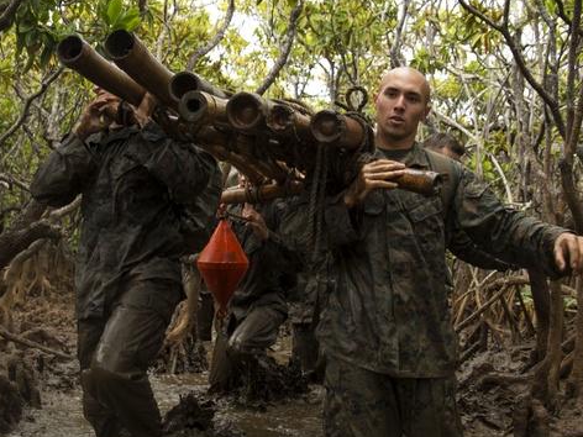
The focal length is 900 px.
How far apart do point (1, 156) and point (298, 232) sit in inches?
389

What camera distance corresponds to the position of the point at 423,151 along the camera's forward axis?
14.0ft

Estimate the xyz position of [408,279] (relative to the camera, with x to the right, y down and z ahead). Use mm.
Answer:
(506, 265, 4020)

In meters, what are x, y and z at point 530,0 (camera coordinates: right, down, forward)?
(2.57, -2.36, 9.87)

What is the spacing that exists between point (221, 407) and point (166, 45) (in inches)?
248

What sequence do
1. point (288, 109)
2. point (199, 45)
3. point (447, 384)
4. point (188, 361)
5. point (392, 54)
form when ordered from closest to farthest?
point (288, 109) < point (447, 384) < point (188, 361) < point (392, 54) < point (199, 45)

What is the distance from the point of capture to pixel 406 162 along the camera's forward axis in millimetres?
4207

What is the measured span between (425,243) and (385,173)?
70 centimetres

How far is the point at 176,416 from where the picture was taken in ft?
15.8

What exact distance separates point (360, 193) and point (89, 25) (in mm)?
3639

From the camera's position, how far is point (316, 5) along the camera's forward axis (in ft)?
38.3

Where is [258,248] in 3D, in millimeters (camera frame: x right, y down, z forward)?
(-230, 208, 6259)

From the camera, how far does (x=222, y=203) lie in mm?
4743

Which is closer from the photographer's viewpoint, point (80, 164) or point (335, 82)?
point (80, 164)

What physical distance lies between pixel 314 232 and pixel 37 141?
11256 mm

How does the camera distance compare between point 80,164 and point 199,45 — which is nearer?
point 80,164

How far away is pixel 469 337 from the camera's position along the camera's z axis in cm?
851

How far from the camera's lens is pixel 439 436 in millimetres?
4047

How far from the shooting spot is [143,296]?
14.7 ft

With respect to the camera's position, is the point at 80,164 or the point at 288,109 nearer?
the point at 288,109

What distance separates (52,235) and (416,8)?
26.4ft

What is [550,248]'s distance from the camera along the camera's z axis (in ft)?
12.5

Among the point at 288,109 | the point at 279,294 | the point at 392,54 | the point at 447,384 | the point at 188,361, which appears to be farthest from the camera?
the point at 392,54
